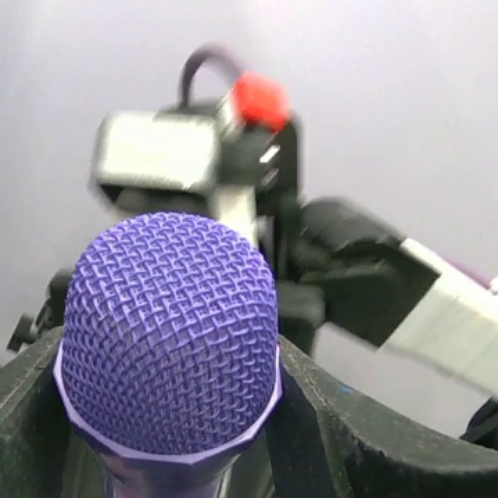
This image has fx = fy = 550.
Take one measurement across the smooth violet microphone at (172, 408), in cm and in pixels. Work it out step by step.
Actual size ≈ 4.1 cm
Endpoints: (68, 414), (275, 403)
Size in the image = sqrt((275 - 68)^2 + (414 - 403)^2) = 207 px
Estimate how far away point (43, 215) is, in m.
0.721
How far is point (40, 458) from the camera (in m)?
0.108
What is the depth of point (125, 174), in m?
0.181
